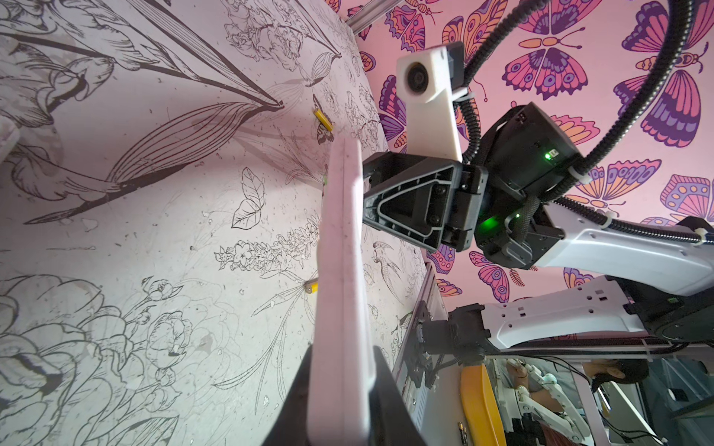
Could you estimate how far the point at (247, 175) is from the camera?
Its depth is about 26.0 cm.
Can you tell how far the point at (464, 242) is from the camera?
20.1 cm, roughly.
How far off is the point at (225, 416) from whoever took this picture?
Roughly 18.6 cm from the viewpoint.
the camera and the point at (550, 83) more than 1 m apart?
nope
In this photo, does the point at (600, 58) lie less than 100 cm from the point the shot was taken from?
yep
